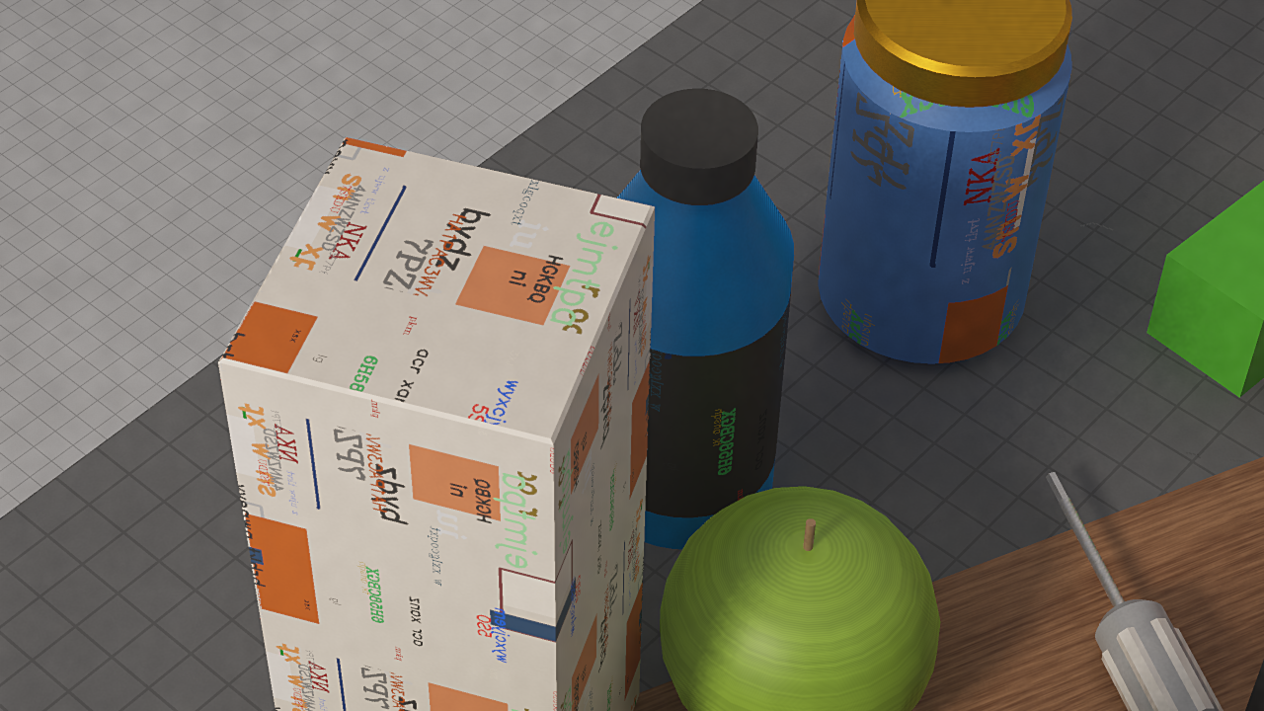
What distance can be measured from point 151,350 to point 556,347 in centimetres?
119.1

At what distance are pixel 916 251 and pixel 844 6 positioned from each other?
18.3 cm

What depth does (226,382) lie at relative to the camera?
505mm

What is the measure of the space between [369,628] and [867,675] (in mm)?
135

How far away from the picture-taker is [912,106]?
2.237 ft

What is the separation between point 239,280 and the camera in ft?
5.574

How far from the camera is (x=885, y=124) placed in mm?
689

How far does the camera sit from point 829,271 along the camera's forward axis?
0.753 m

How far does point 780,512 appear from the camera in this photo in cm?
63.4

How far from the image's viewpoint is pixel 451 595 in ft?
1.763

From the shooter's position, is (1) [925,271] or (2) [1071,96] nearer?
(1) [925,271]

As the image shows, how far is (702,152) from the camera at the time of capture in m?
0.617

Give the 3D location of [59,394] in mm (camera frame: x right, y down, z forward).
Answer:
(-381, 26, 1627)

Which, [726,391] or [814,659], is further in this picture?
[726,391]

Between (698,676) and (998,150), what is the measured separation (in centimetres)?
17.5

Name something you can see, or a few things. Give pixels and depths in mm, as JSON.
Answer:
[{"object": "box", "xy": [447, 440], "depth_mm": 497}]

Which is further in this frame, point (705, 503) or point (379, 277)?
point (705, 503)

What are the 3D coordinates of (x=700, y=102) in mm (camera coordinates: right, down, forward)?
(18, -65, 629)
